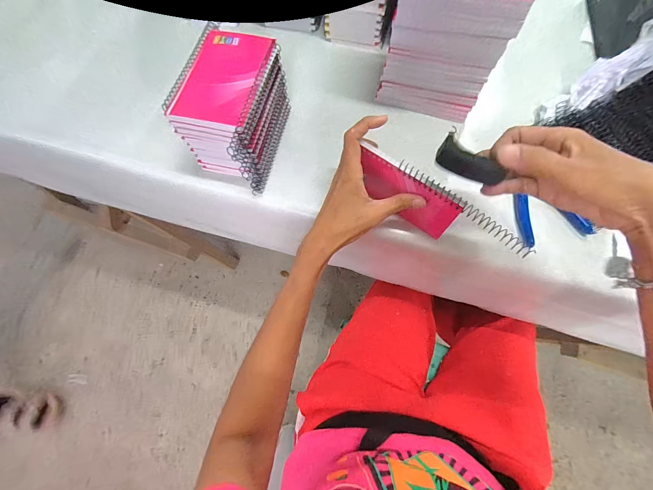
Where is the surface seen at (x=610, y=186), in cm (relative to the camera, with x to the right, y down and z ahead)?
(20.8, -4.3, 21.7)

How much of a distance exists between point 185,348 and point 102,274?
421mm

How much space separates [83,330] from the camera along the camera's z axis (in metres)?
1.053

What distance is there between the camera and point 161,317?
3.522ft

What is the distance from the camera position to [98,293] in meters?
1.084

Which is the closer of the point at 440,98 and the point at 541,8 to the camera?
the point at 440,98

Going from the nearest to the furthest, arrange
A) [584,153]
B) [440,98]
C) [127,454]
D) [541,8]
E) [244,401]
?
[584,153] < [244,401] < [440,98] < [541,8] < [127,454]

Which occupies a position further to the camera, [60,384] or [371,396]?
[60,384]

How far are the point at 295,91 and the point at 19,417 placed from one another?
1.215 meters

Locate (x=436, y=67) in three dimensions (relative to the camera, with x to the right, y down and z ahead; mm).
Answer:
(140, -226, 379)

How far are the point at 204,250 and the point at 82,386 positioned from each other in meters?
0.576

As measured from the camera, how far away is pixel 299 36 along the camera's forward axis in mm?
472

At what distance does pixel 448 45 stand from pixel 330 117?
0.557 ft

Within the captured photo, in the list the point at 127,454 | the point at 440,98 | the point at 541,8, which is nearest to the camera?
the point at 440,98

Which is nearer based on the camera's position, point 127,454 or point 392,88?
point 392,88

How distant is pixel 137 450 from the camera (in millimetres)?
952

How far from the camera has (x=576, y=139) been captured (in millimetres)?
243

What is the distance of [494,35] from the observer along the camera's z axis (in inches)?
12.76

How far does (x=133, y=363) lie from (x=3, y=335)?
0.446m

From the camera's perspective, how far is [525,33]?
0.535 m

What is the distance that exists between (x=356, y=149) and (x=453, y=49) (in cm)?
18.3

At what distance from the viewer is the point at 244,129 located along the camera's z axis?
311 mm

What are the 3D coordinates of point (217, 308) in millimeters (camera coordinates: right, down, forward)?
(-401, 236, 1094)
